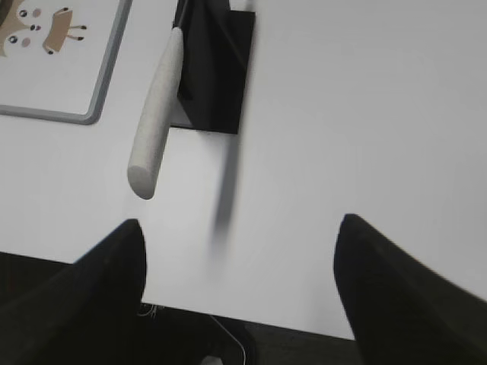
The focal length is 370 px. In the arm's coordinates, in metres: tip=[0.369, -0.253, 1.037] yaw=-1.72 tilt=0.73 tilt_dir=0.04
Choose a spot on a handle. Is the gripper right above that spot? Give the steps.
Handle: pixel (151, 137)
Where the gripper would land: (281, 268)
Error right in the picture: about -0.077 m
Error up in the picture: about 0.083 m
Picture right, in the arm's axes = (cos(yaw), sin(yaw)) = (cos(-1.72), sin(-1.72)) = (-0.149, -0.989)
Picture up, in the arm's axes = (-sin(yaw), cos(yaw)) = (0.989, -0.149)
Move = error right * picture right + error up * picture up = -0.077 * (-0.149, -0.989) + 0.083 * (0.989, -0.149) = (0.094, 0.064) m
Goal = tip + move = (0.369, -0.253) + (0.094, 0.064) = (0.463, -0.189) m
Distance to move = sqrt(0.094^2 + 0.064^2) = 0.114 m
Lined up (within 0.02 m)? 0.114 >= 0.02, so no
